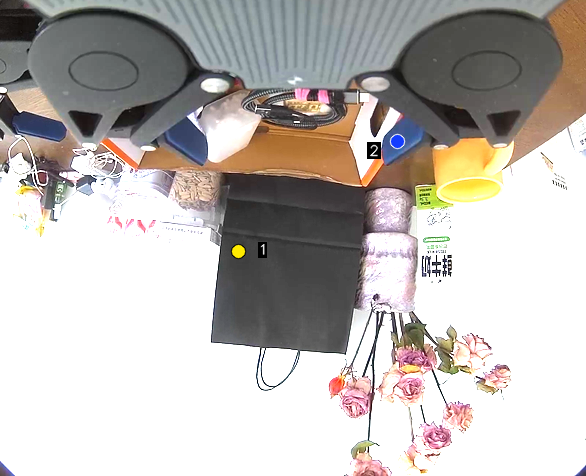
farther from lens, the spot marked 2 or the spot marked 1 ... the spot marked 1
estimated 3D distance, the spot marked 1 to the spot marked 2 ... 0.39 metres
